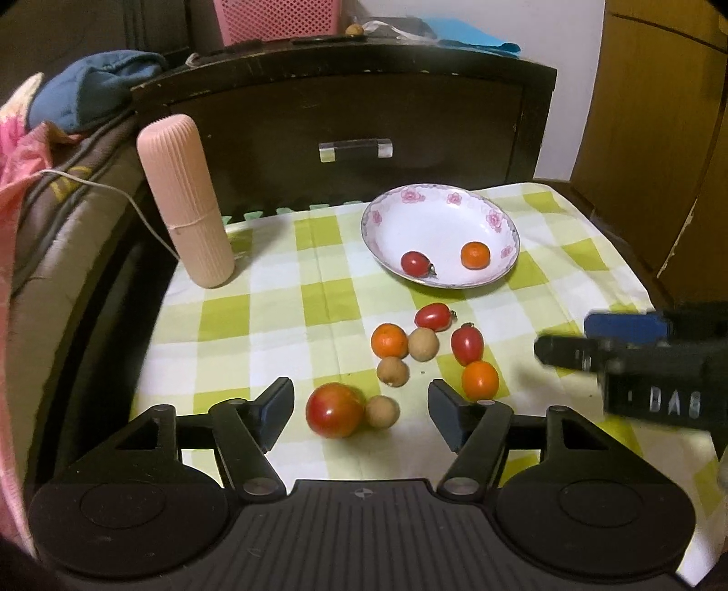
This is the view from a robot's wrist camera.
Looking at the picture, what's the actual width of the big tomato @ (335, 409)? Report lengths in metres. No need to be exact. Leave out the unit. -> 0.04
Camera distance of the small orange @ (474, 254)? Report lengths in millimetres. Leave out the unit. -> 354
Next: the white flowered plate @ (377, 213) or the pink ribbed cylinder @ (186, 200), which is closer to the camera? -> pink ribbed cylinder
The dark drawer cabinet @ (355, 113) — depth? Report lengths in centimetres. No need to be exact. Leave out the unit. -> 37
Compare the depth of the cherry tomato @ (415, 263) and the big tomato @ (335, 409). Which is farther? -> cherry tomato
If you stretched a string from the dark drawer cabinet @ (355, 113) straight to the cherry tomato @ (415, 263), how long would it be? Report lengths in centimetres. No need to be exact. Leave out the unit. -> 20
